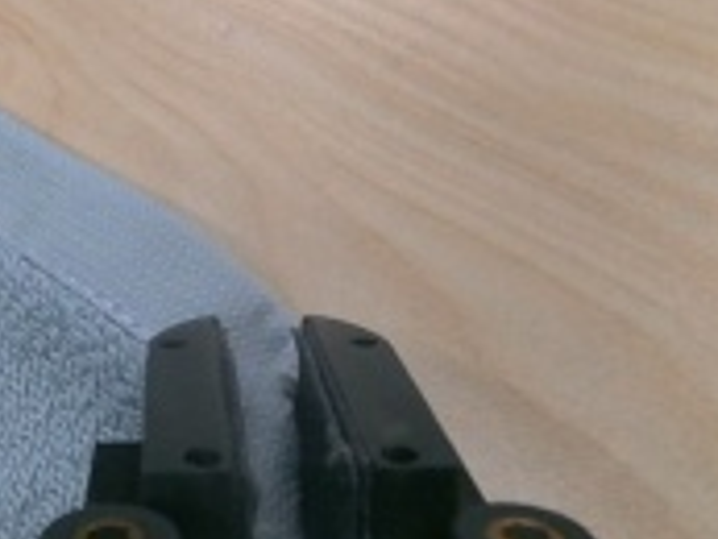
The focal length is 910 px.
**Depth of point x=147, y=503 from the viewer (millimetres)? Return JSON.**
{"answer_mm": 73}

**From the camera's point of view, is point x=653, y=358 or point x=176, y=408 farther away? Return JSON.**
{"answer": "point x=653, y=358"}

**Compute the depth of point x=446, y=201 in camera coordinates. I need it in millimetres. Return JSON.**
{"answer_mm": 140}

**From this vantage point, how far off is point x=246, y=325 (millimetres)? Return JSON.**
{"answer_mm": 108}

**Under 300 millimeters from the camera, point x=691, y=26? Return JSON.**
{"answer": true}

